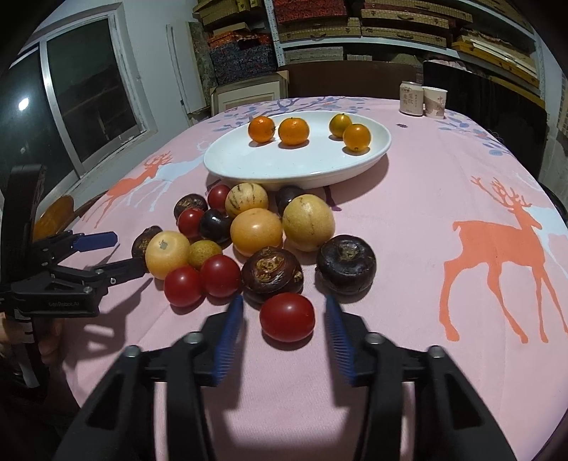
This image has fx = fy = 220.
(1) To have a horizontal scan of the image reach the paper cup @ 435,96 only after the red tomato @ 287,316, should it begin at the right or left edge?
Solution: left
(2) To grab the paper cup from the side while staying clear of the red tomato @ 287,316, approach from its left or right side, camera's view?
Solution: right
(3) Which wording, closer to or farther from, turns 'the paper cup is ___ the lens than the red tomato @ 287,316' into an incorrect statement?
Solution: closer to
